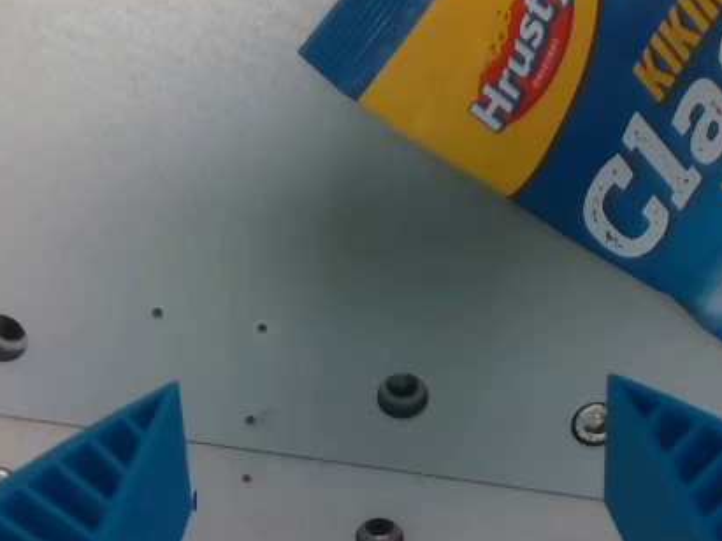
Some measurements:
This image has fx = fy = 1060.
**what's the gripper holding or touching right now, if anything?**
Nothing, there's only empty space between the two blue fingers.

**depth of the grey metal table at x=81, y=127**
Approximately 34.3 centimeters.

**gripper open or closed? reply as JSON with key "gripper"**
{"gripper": "open"}

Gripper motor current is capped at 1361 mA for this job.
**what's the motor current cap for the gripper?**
The cap is 1361 mA.

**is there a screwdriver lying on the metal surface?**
No, there's no screwdriver in view.

